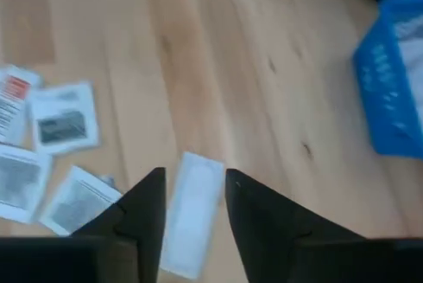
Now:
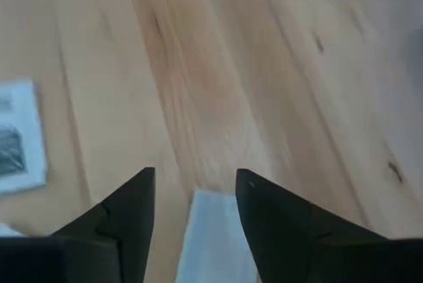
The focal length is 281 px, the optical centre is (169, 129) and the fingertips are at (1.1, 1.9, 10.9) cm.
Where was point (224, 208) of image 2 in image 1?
[201, 164]
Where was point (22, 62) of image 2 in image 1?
[83, 70]
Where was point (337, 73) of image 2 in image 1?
[281, 86]
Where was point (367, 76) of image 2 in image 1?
[299, 89]
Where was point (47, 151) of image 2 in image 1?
[99, 126]
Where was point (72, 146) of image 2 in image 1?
[114, 124]
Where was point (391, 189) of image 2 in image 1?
[304, 160]
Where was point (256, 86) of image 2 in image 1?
[229, 93]
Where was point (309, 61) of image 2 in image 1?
[264, 77]
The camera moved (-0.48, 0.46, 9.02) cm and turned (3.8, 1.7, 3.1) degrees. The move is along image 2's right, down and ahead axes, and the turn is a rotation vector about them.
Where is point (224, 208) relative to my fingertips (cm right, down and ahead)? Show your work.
Match in image 1: (201, 164)
Lens distortion: small
With the camera's turn undone = (201, 164) rotated by (-3.8, -1.7, -3.1) degrees = (195, 181)
Disparity in x = 195 - 224 = -29 px
Pixels from centre = 195 - 169 = 26 px
Depth = (focal length * move right - pixels from centre * move ahead) / disparity = (281 * (-0.48) - 26 * 9.02) / (-29) = (-134.88 - 234.52) / (-29) = -369.4 / (-29) = 12.7 cm
Right of the camera = (x - centre x) * depth / focal length = (224 - 169) * 12.7 / 281 = 2.5 cm
Down from the camera = (y - centre y) * depth / focal length = (208 - 129) * 12.7 / 281 = 3.6 cm
From the fingertips = (right, down, depth) - fingertips = (2.5, 3.6, 12.7) - (1.1, 1.9, 10.9) = (1.4, 1.7, 1.8) cm
Between the fingers? no
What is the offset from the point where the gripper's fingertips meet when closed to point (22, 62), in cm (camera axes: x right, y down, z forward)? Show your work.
Match in image 1: (83, 70)
Lens distortion: small
With the camera's turn undone = (83, 70) rotated by (-3.8, -1.7, -3.1) degrees = (72, 94)
Disparity in x = 72 - 22 = 50 px
Pixels from centre = 72 - 169 = -97 px
Depth = (focal length * move right - pixels from centre * move ahead) / disparity = (281 * (-0.48) - (-97) * 9.02) / 50 = (-134.88 - (-874.94)) / 50 = 740.06 / 50 = 14.8 cm
Right of the camera = (x - centre x) * depth / focal length = (22 - 169) * 14.8 / 281 = -7.7 cm
Down from the camera = (y - centre y) * depth / focal length = (62 - 129) * 14.8 / 281 = -3.5 cm
From the fingertips = (right, down, depth) - fingertips = (-7.7, -3.5, 14.8) - (1.1, 1.9, 10.9) = (-8.8, -5.4, 3.9) cm
Between the fingers? no
